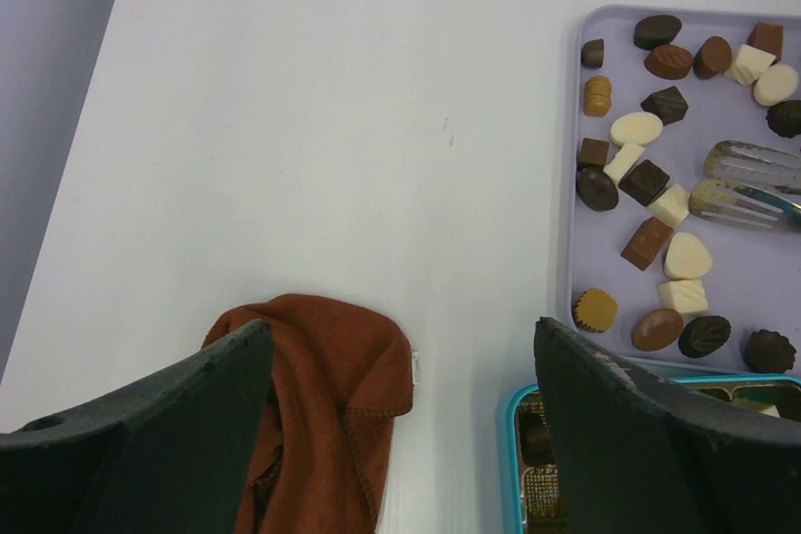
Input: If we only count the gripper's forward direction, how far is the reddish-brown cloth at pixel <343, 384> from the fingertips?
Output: about 3 inches
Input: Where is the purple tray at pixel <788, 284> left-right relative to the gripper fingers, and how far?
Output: right 11 inches
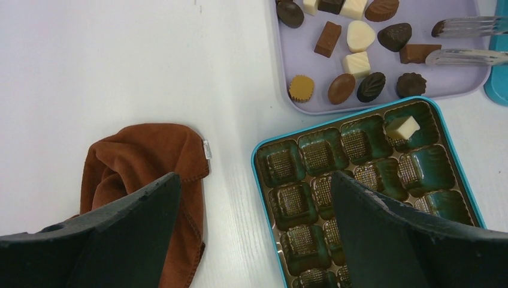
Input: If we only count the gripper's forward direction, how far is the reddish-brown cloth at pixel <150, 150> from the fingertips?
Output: about 5 inches
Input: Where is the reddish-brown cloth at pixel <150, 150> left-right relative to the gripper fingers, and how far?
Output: left 5 inches
